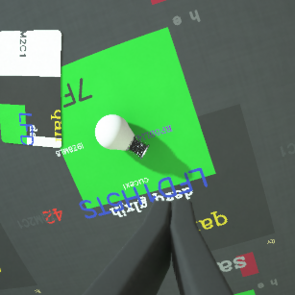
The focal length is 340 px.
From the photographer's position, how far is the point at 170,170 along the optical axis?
0.247m

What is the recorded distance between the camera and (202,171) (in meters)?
0.244

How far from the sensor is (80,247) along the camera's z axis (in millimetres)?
282

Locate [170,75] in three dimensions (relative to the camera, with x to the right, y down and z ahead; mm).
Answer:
(15, -48, 225)

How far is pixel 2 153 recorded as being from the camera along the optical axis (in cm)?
26.5

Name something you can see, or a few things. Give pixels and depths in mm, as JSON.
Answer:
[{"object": "card", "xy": [30, 88], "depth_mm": 243}, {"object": "bulb", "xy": [118, 135], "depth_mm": 222}]

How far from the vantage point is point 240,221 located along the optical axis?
0.252 metres

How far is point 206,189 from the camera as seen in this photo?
248 millimetres

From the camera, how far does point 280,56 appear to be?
21.0 cm

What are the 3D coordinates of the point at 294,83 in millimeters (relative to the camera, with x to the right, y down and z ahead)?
(99, -44, 214)

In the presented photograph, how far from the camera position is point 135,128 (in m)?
0.241
